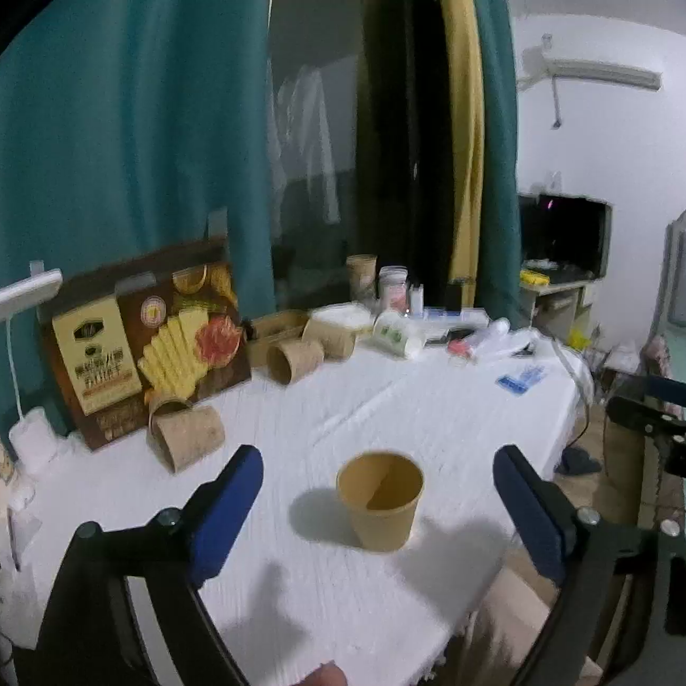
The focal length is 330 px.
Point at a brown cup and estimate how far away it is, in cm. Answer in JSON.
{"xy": [291, 360], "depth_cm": 50.7}
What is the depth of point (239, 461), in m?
0.103
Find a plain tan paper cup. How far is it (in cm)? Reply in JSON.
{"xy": [379, 487], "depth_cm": 29.1}
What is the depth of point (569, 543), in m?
0.062
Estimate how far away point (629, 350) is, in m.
1.642
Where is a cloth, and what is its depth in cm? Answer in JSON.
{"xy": [469, 160], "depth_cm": 92.8}
